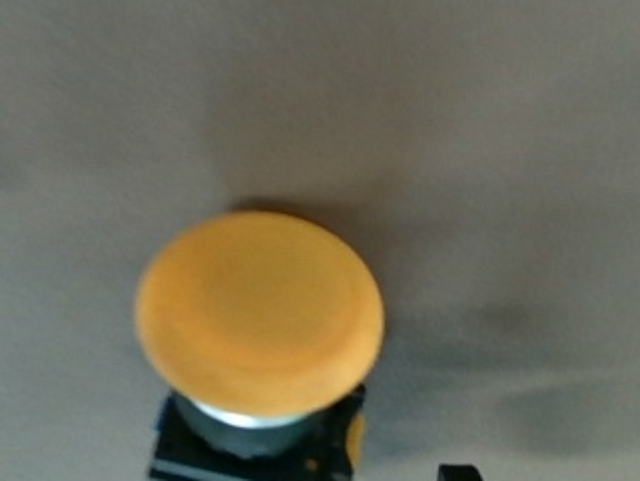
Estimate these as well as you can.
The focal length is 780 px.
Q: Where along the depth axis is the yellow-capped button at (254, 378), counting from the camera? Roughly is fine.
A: The yellow-capped button at (254, 378) sits about 112mm away.
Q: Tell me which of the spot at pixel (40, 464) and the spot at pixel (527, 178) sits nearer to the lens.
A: The nearer one is the spot at pixel (527, 178).
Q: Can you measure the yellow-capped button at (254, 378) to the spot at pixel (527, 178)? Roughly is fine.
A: Roughly 51mm.
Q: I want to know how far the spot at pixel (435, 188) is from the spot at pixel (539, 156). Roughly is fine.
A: I'd say 17mm.
